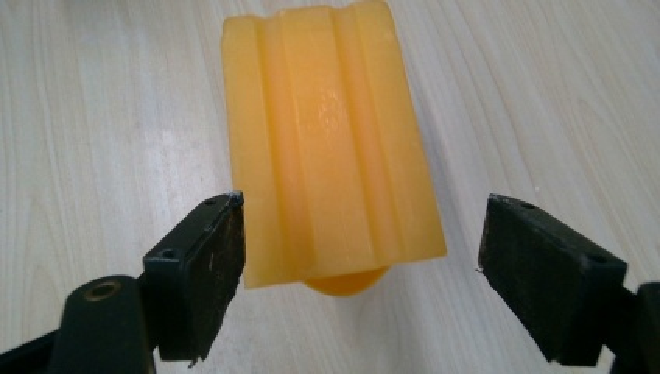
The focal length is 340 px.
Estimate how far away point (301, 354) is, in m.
0.189
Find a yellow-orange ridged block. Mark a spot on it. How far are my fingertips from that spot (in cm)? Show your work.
Where the fingertips would meet: pixel (356, 206), depth ≈ 11.2 cm
Yellow-orange ridged block: pixel (330, 169), depth ≈ 12.6 cm
Forward = object depth − fingertip depth = 12.6 − 11.2 = 1.4 cm
Right of the fingertips ≈ -0.8 cm
Down from the fingertips ≈ -1.3 cm
Straight-line distance = √(forward² + right² + down²) = √(1.4² + (-0.8)² + (-1.3)²) = 2.1 cm
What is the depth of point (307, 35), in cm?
13.6
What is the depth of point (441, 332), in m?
0.192
